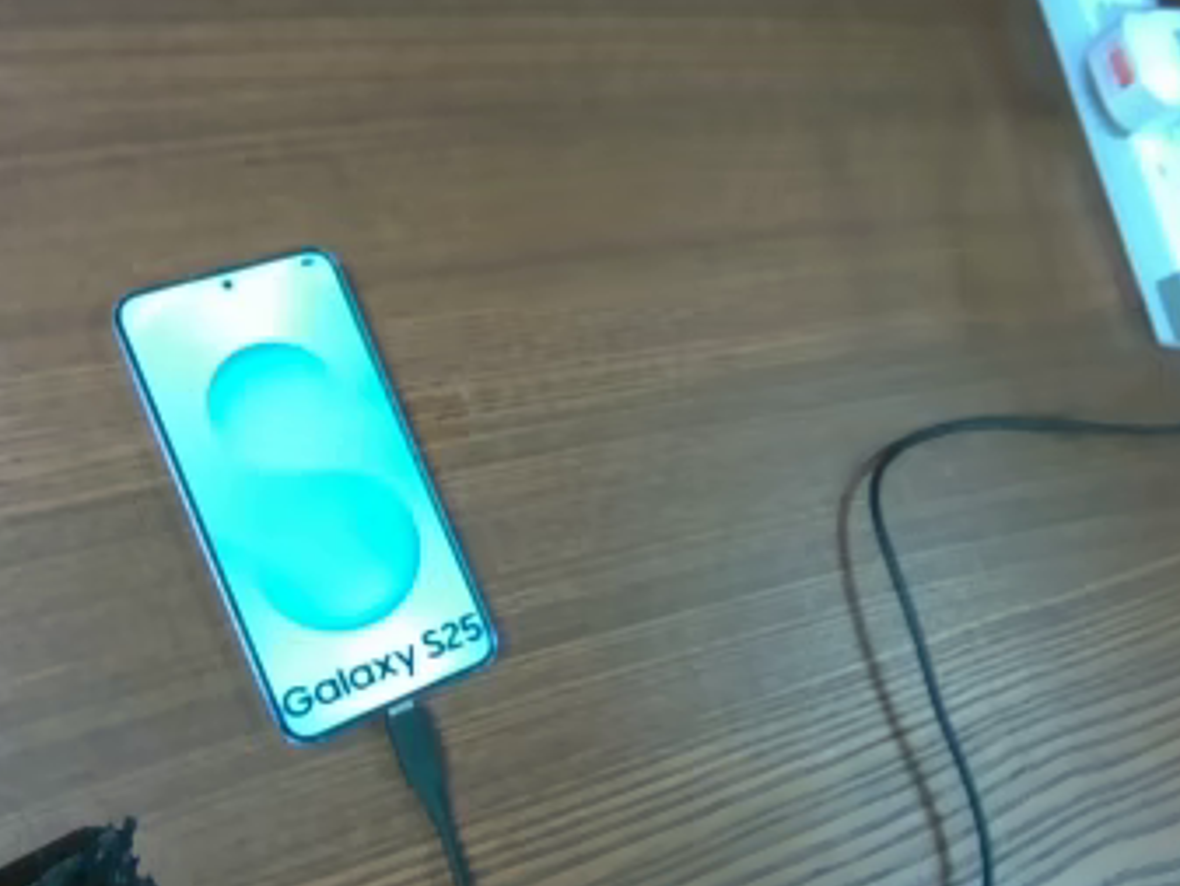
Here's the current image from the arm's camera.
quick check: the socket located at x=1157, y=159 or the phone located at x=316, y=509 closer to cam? The phone is nearer.
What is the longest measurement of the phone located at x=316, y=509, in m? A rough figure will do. Around 0.14 m long.
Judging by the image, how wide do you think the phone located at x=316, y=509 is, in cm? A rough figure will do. Approximately 7 cm.
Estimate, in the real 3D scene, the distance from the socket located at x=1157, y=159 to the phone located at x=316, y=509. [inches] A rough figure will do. About 16 in apart.
